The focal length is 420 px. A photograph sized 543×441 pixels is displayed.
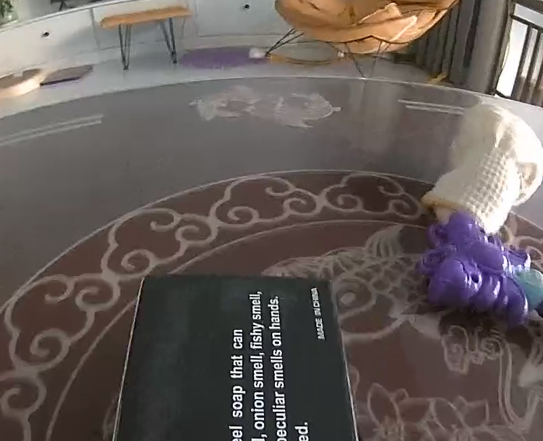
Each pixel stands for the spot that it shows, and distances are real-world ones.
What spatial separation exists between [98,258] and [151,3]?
8.289 ft

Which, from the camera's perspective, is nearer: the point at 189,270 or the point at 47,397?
the point at 47,397

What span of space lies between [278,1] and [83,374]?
6.838ft

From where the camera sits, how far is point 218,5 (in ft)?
7.667

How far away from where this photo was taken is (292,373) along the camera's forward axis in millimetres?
105

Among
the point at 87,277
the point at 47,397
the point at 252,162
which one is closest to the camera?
the point at 47,397

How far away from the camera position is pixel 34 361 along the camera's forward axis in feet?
0.453

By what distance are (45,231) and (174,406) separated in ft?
0.498

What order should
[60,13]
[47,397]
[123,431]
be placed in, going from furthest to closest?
[60,13]
[47,397]
[123,431]

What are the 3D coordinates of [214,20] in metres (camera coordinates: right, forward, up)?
(-0.311, 2.383, 1.266)

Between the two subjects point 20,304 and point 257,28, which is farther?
point 257,28

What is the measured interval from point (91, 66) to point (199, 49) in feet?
2.152

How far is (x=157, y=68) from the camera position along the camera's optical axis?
216.8cm

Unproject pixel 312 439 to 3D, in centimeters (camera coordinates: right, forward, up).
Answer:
(1.1, 9.0, -5.1)

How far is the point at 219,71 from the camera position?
81.80 inches

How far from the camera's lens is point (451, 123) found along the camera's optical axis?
358 millimetres

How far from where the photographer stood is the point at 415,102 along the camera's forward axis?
0.391 meters

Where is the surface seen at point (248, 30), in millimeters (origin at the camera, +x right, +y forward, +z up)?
(-112, 2469, 1216)

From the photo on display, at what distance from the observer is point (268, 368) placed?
0.347 feet

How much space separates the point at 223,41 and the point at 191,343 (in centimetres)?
266.0

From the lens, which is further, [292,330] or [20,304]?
[20,304]

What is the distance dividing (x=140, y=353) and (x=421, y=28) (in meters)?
2.153

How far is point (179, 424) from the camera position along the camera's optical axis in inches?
3.56
